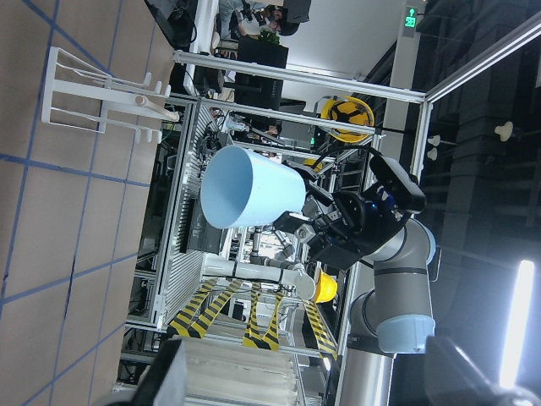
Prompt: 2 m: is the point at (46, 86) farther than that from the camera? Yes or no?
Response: no

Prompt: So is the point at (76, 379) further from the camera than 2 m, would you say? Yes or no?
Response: no

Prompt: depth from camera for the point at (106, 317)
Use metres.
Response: 1.19 m

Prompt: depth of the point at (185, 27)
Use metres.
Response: 1.57 m

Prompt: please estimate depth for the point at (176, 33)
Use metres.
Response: 1.48 m

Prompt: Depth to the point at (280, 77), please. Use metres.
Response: 1.45 m

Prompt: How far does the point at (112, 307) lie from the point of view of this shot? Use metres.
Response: 1.23 m

